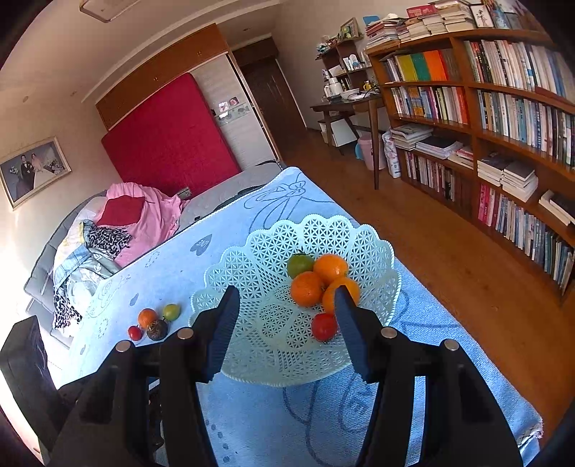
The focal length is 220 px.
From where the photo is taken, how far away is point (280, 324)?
23.0 cm

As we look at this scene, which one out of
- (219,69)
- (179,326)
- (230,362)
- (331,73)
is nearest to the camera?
(230,362)

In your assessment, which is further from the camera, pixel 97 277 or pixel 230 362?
pixel 97 277

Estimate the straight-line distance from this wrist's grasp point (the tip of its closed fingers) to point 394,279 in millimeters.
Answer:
104

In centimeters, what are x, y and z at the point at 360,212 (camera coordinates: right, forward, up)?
(55.7, 154.8, 17.1)

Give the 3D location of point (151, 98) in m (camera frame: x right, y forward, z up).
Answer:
(-1.907, 2.282, 1.963)

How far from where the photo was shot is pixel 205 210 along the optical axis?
177.6cm

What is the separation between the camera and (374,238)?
22.2cm

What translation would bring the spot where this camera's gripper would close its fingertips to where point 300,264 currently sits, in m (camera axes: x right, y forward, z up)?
(0.018, 0.128, 0.003)

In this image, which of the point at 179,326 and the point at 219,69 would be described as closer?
the point at 179,326

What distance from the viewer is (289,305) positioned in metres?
0.246

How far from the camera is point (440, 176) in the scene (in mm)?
1216

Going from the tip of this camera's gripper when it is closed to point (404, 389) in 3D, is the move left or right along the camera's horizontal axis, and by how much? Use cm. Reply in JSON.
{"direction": "right", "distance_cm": 3.5}

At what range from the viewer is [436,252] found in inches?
38.72

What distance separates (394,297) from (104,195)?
287.2 cm

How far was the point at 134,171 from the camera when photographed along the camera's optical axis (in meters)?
2.732

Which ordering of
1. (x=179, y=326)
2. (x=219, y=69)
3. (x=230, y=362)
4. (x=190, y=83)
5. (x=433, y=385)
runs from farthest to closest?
1. (x=219, y=69)
2. (x=190, y=83)
3. (x=179, y=326)
4. (x=230, y=362)
5. (x=433, y=385)

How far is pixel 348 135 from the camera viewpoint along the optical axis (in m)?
2.568

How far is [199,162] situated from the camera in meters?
2.833

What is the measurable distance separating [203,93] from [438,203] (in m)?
3.229

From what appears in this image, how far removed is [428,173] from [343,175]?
949 millimetres

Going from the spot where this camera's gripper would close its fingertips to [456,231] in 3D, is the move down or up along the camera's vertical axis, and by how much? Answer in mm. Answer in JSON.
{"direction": "up", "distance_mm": 61}

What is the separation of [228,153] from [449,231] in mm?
2767

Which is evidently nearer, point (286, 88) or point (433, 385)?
point (433, 385)

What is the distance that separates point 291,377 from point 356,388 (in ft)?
0.195

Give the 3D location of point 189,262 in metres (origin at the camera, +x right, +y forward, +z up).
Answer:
(-0.204, 0.443, -0.056)

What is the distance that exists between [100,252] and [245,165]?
2598 mm
